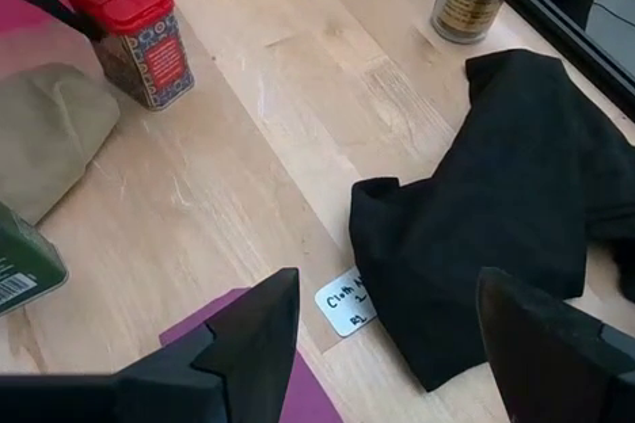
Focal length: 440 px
- alignment offset from the gripper axis to the khaki cloth at (4,133) (centimetres; count right and up as positive): -23.0, 0.3
- forward end effector travel left to the khaki cloth at (4,133) (centimetres): 18.0
- remaining gripper advance to the black cloth at (523,206) (centimetres): 18.3
- the black cloth at (523,206) side relative to gripper (left/right): right
